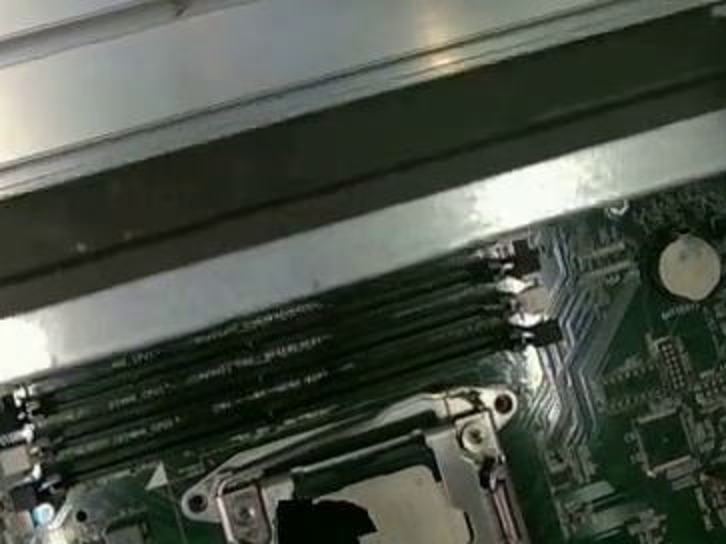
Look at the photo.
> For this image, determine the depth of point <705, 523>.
10.1 inches.
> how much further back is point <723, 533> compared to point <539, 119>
6.7 inches.
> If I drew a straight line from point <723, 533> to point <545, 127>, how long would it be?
8.4 inches.
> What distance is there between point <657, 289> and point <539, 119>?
7.1 inches.
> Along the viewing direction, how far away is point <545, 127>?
3.5 inches.
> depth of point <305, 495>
8.9 inches.
